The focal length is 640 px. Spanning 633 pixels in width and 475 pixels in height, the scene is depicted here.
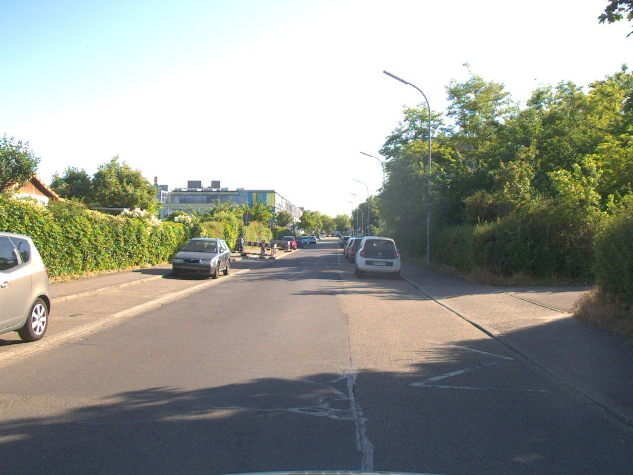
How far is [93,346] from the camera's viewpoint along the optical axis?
860cm

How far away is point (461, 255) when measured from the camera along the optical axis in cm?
2344

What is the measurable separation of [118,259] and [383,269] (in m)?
10.0

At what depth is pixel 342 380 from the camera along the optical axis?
667 cm

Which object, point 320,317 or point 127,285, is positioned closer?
point 320,317

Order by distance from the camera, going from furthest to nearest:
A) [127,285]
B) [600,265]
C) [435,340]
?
[127,285] > [600,265] > [435,340]

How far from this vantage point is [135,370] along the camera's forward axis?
22.6 feet

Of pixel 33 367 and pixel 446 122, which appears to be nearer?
pixel 33 367

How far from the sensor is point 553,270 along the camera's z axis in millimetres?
19209

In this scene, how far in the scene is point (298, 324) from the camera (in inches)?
427

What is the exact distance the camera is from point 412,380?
22.4 ft

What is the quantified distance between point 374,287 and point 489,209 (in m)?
7.42

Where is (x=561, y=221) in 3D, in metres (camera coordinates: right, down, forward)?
(7.65, -0.47, 20.07)

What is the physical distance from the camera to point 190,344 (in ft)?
28.9

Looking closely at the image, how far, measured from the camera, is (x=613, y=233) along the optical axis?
35.2ft

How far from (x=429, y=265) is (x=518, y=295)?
12.8 meters

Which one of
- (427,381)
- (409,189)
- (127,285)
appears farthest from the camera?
(409,189)

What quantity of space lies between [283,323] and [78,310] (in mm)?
4633

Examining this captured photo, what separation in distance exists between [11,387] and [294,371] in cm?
285

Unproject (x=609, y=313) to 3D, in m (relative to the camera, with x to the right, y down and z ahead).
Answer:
(4.80, 1.18, 10.56)

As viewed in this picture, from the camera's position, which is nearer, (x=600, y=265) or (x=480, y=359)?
(x=480, y=359)

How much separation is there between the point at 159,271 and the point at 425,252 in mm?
14447

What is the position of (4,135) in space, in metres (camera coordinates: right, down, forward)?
(-8.71, -2.71, 17.70)
